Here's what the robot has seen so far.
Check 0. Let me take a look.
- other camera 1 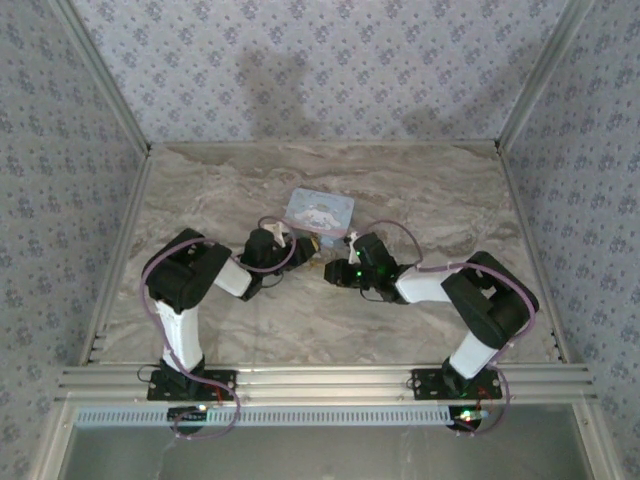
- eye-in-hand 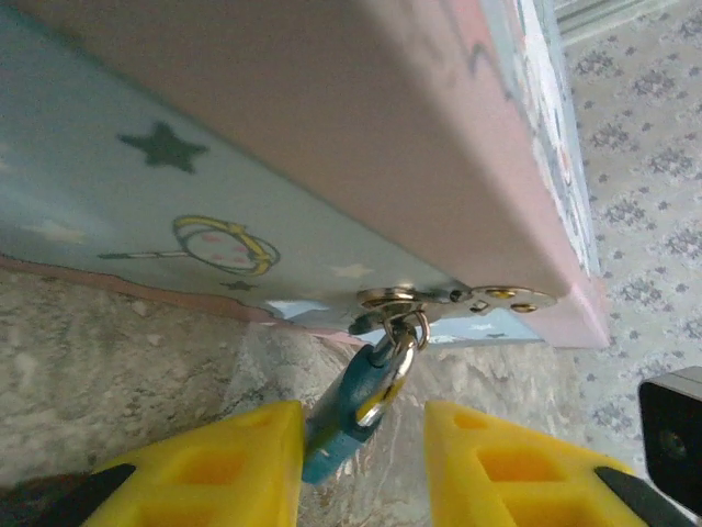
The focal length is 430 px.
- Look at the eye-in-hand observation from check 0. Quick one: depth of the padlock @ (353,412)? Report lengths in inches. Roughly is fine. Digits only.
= 3
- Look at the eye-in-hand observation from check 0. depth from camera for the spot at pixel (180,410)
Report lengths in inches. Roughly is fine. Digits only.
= 4
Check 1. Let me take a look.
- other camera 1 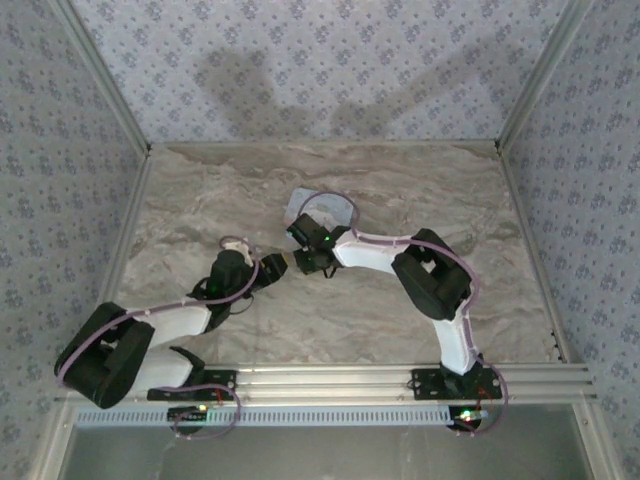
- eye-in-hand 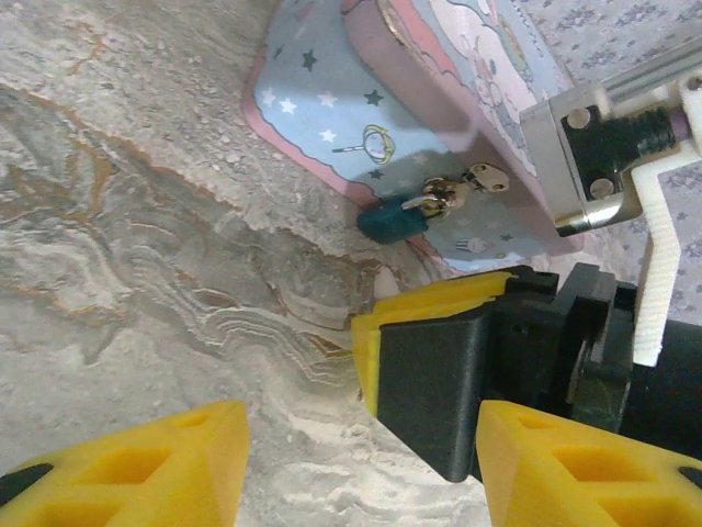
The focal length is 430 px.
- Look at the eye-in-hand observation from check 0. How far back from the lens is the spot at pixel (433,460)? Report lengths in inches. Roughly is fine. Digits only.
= 3
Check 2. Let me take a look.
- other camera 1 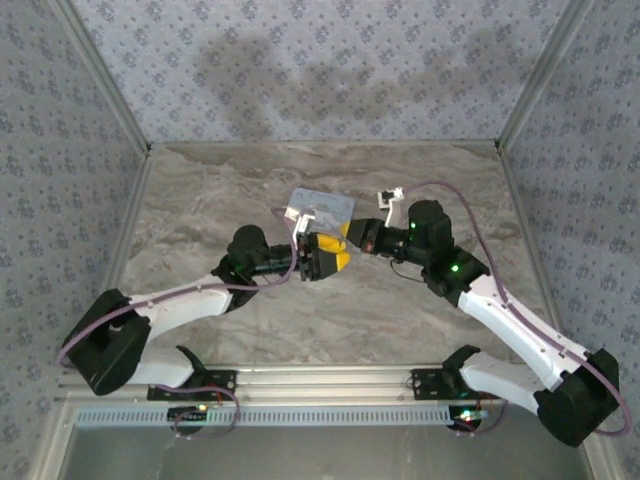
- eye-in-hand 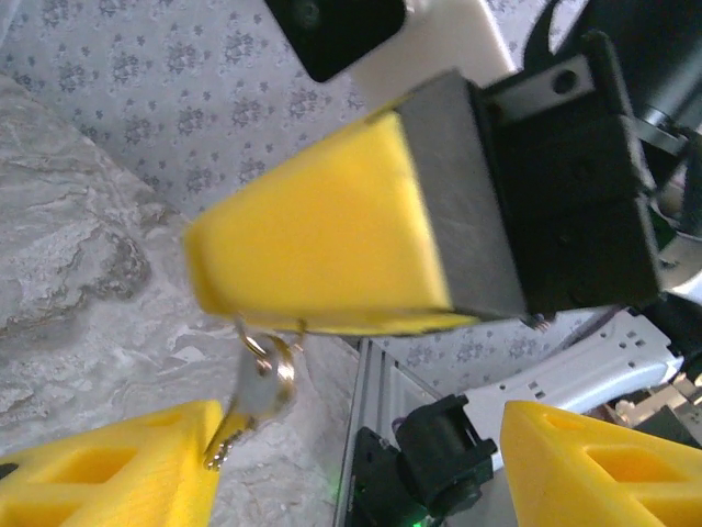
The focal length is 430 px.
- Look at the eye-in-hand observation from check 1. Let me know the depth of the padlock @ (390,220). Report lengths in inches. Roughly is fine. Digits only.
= 8
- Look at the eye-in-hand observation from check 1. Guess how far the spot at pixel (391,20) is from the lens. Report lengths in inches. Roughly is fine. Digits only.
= 5
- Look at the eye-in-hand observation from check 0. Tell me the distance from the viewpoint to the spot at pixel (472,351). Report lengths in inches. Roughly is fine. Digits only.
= 10
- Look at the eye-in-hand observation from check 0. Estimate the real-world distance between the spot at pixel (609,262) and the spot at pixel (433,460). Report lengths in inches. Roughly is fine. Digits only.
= 25
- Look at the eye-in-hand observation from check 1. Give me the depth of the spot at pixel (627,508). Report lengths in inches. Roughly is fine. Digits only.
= 2
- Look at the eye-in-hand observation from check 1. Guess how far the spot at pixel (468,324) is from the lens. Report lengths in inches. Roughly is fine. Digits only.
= 5
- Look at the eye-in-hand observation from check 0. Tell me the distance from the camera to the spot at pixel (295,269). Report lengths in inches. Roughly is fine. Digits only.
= 3
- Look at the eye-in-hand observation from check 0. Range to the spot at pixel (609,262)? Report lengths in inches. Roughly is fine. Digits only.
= 24
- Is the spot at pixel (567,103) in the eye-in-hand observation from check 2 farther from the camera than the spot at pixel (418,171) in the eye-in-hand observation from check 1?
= no
